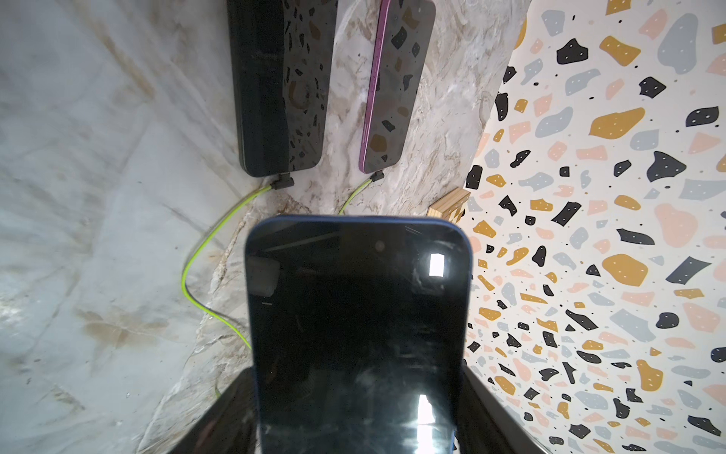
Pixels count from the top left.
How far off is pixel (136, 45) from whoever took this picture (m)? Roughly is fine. Somewhere near 0.12 m.
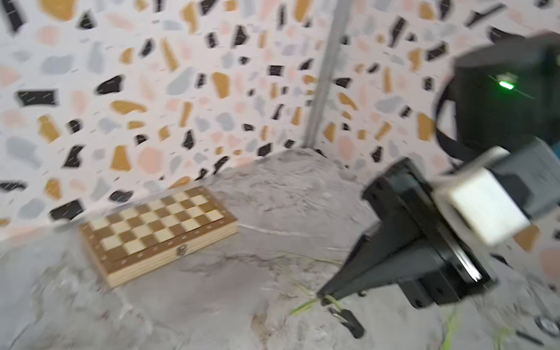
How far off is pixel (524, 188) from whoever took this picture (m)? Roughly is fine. Somewhere near 0.16 m.
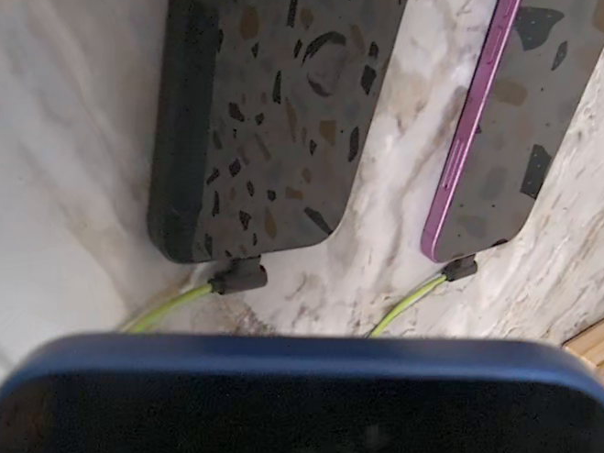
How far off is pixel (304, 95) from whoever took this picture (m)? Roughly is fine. Somewhere near 0.18 m.
